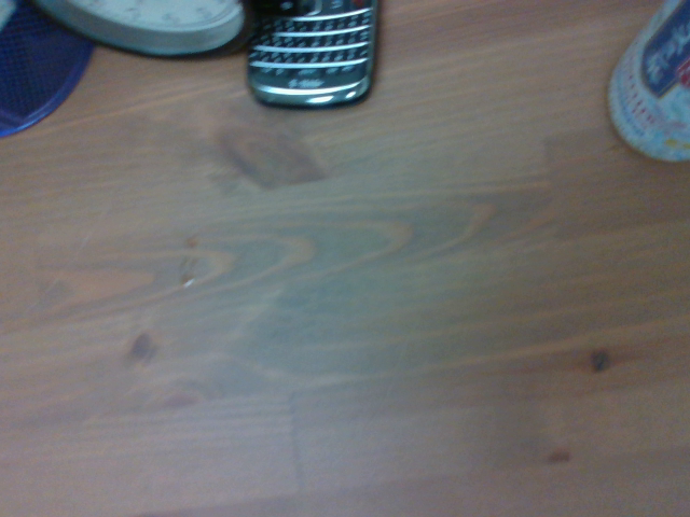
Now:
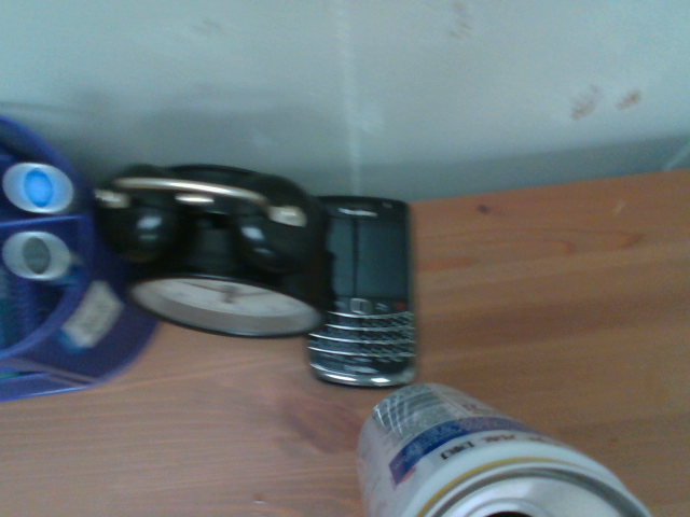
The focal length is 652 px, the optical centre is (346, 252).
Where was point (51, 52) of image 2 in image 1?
out of view
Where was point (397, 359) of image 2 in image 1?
[349, 67]
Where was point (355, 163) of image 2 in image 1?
out of view
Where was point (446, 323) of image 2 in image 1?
[414, 19]
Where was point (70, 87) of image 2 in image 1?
out of view
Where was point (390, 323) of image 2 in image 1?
[346, 24]
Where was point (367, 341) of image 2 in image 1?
[316, 49]
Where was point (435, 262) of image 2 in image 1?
out of view
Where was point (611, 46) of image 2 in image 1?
out of view
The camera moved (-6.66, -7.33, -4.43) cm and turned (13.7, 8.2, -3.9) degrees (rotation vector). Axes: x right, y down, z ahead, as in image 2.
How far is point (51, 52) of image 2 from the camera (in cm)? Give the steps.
Match in image 1: out of view, so can't triangulate
Estimated depth ~ 30.6 cm
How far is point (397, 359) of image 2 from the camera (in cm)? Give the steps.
Match in image 1: (349, 67)
Lens distortion: small
With the camera's turn undone = (349, 67) rotated by (-13.7, -8.2, 3.9) degrees = (263, 224)
Shift in y = 224 - 359 = -135 px
Pixels from centre = 224 - 252 = -28 px
Depth = (focal length * move down - pixels from centre * move ahead) / shift = (652 * (-7.33) - (-28) * (-4.43)) / (-135) = (-4779.16 - 124.04) / (-135) = -4903.2 / (-135) = 36.3 cm
